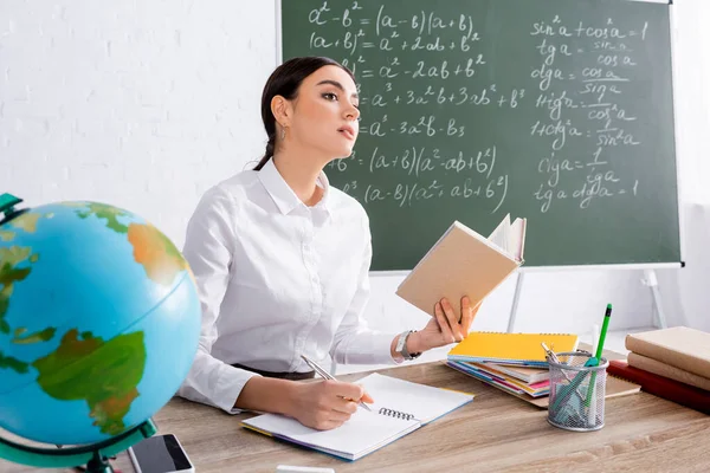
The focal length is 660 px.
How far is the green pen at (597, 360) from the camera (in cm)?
97.6
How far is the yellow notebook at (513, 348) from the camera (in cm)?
122.6
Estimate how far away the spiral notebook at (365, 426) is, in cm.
96.9
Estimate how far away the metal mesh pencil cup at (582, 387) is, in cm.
95.6
